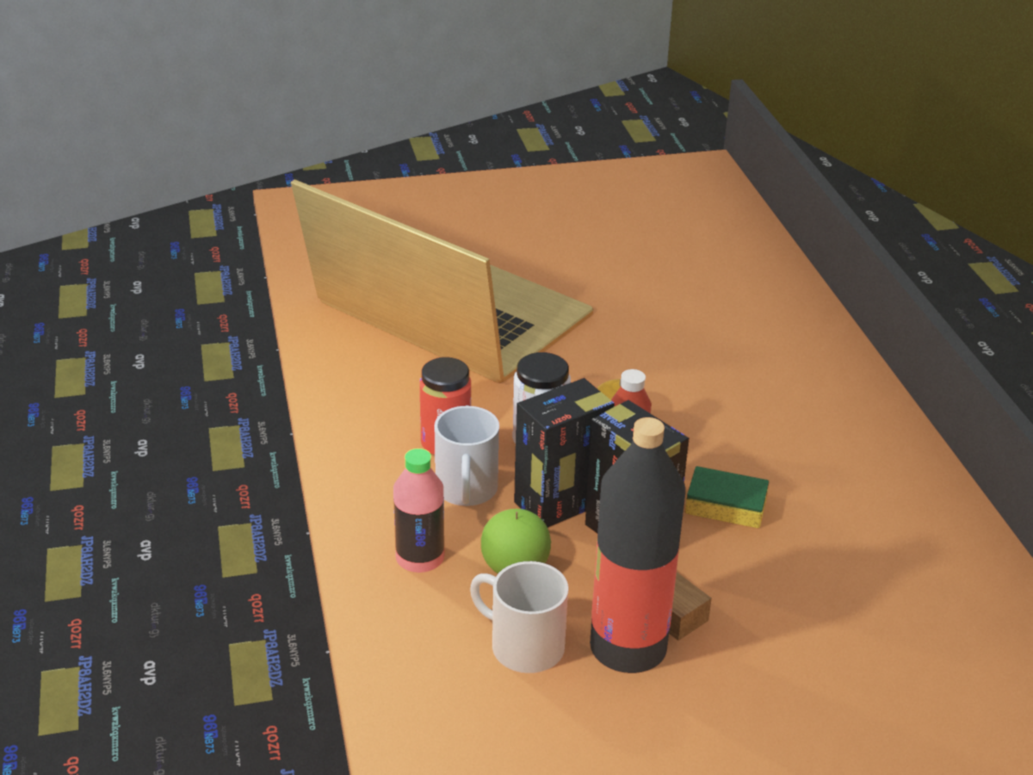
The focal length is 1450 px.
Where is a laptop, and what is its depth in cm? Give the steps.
Location: (428, 288)
Edge pixels: (303, 234), (550, 346)
Size in pixels = √((550 - 303)² + (346 - 234)²) = 271 px
Actual size ≈ 39.5 cm
Depth = focal length · actual size / size in pixels = 1450 · 39.5 / 271 = 211.3 cm
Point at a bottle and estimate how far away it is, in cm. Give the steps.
Location: (637, 554)
Edge pixels: (596, 542), (678, 548)
Size in pixels = √((678 - 596)² + (548 - 542)²) = 82 px
Actual size ≈ 8.6 cm
Depth = focal length · actual size / size in pixels = 1450 · 8.6 / 82 = 152.1 cm
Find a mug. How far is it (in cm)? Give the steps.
Location: (526, 630)
Edge pixels: (512, 565), (543, 670)
Size in pixels = √((543 - 512)² + (670 - 565)²) = 109 px
Actual size ≈ 12.0 cm
Depth = focal length · actual size / size in pixels = 1450 · 12.0 / 109 = 159.6 cm
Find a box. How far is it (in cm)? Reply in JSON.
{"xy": [556, 449], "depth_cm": 174.0}
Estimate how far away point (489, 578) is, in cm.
161.7
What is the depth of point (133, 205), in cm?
414.8
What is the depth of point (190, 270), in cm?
392.5
